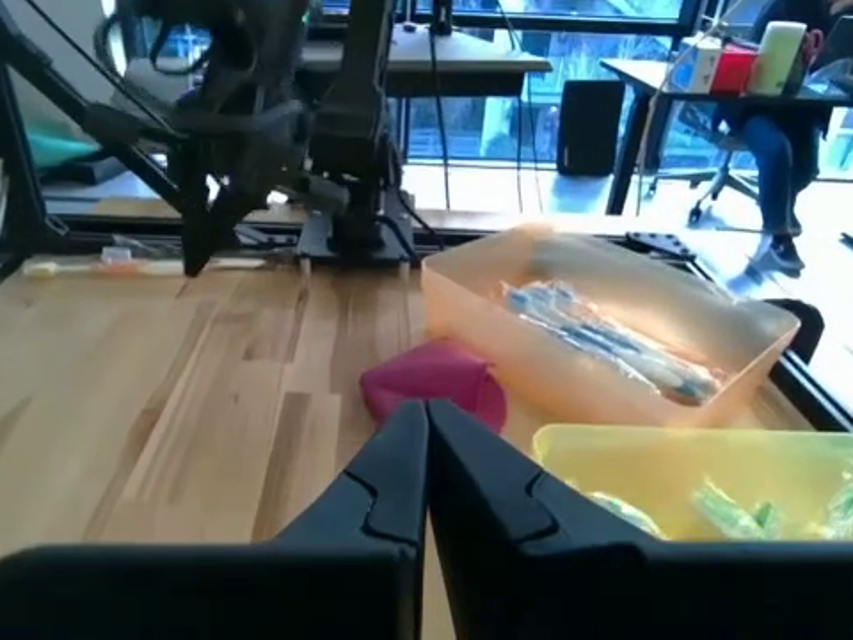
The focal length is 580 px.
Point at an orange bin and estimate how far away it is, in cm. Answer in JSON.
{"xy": [606, 329], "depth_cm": 50.9}
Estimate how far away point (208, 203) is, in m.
0.40
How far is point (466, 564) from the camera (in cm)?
7.5
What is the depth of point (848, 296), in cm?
262.9
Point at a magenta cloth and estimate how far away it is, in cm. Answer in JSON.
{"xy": [430, 383], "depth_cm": 43.5}
